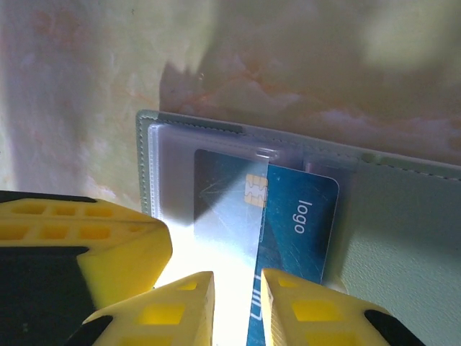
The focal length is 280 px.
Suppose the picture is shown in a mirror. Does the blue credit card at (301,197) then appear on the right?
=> No
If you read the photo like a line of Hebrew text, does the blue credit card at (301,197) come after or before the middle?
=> Before
